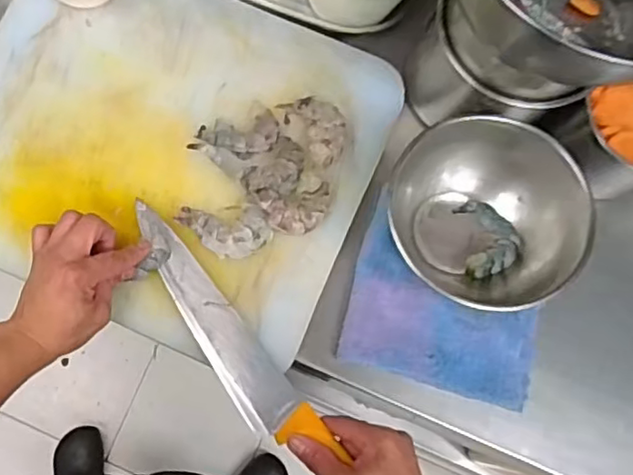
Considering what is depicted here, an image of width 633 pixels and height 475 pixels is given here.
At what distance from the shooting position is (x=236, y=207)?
579 mm

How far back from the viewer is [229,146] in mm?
577

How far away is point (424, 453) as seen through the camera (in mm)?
1286

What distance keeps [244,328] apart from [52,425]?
0.929m

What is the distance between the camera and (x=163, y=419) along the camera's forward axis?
1.293m

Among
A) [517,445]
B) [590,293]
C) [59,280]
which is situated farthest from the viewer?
[590,293]

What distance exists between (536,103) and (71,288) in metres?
0.434

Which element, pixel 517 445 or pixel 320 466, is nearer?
pixel 320 466

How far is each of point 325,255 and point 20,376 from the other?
0.292 metres

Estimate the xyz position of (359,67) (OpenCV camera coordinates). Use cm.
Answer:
(3.3, -16.0, 64.0)

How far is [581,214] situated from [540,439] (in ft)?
0.673

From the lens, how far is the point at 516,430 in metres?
0.607

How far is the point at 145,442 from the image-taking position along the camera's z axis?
127.6cm

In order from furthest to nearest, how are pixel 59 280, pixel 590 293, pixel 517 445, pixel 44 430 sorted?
pixel 44 430 > pixel 590 293 > pixel 517 445 > pixel 59 280

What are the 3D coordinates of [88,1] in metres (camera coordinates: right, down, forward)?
(-0.226, -0.231, 0.596)

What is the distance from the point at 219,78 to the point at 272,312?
9.17 inches

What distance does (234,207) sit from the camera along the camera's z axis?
579mm

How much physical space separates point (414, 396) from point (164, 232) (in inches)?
10.75

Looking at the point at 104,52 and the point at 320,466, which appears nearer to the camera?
the point at 320,466

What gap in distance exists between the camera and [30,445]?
1219 millimetres

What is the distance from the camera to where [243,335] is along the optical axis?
538 mm

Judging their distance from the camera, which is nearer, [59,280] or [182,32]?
[59,280]

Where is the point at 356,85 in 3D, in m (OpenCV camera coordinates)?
(0.030, -0.141, 0.632)
